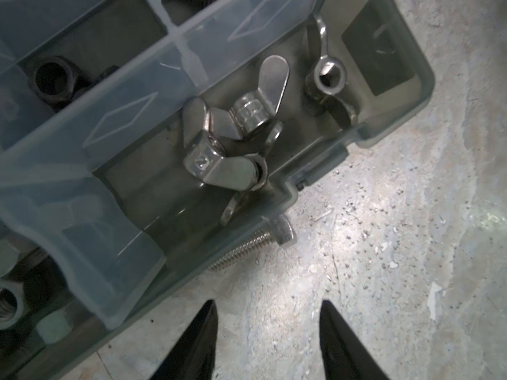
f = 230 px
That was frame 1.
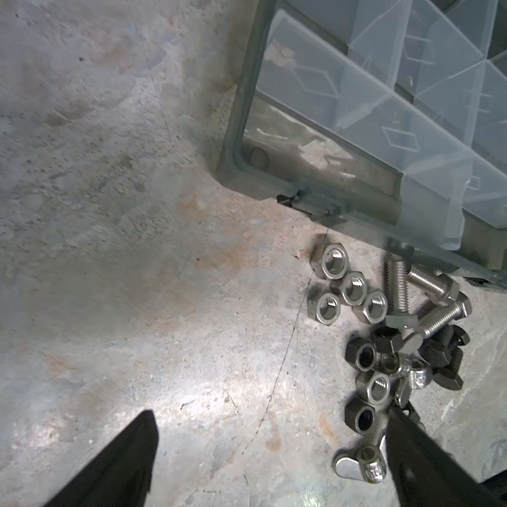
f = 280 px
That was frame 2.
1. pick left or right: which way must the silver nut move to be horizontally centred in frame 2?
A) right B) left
B) left
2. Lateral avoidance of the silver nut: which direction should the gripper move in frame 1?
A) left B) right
B) right
